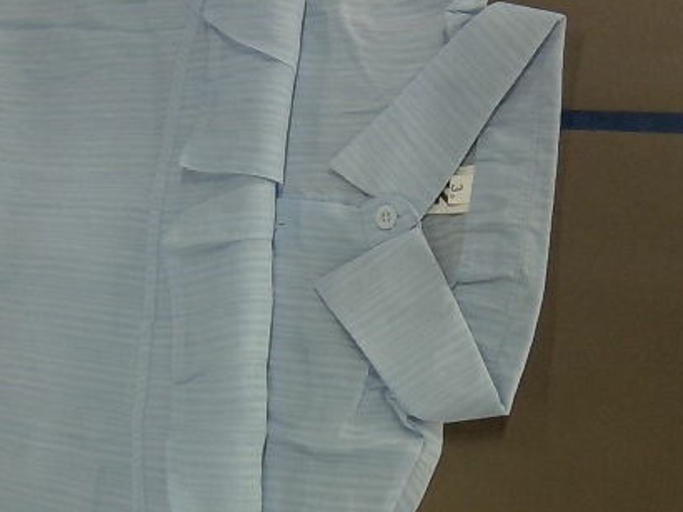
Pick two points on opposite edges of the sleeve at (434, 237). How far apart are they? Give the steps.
Real size ≈ 20.1 cm
Edges: (413, 416), (461, 27)
Apparent size = √((461 − 413)² + (416 − 27)²) = 392 px
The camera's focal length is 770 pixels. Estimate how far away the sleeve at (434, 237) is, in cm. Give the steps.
Distance from the camera = focal length × real size / apparent size = 770 × 20.1 / 392 = 39.5 cm
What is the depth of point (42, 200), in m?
0.482
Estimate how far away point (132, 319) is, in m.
0.446
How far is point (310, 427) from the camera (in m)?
0.398
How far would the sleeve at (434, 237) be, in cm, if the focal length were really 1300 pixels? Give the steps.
Distance from the camera = focal length × real size / apparent size = 1300 × 20.1 / 392 = 66.7 cm
